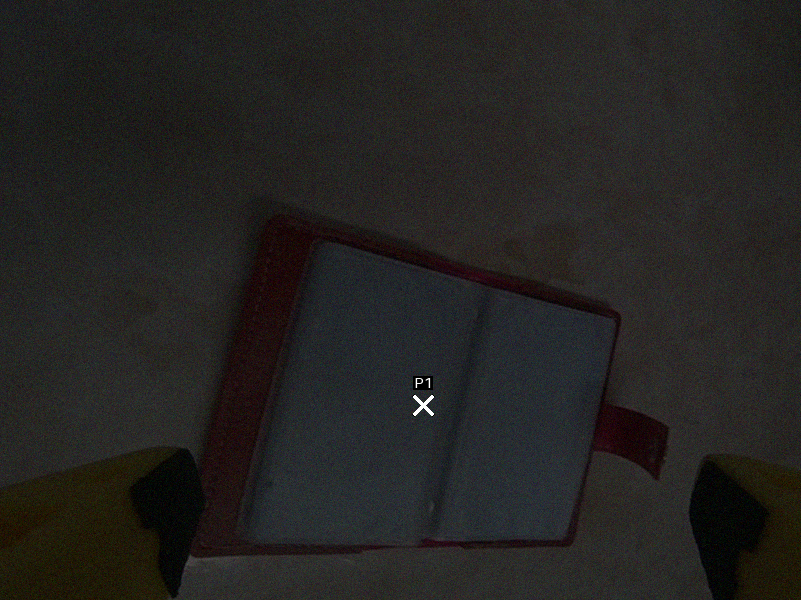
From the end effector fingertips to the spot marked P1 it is 9.8 cm.
